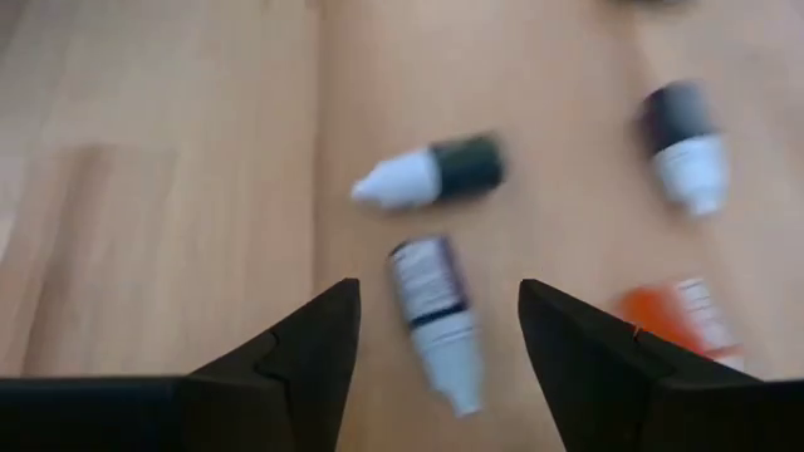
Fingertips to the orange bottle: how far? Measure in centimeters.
6.8
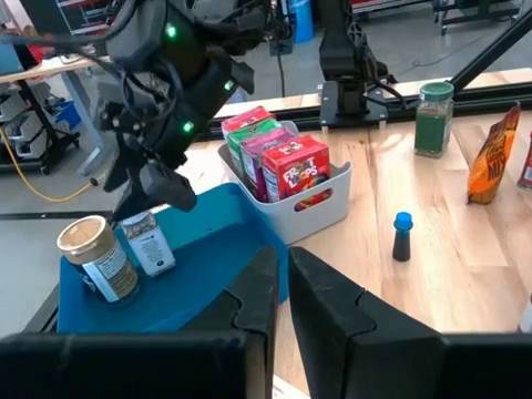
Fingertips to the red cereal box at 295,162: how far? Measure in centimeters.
32.3
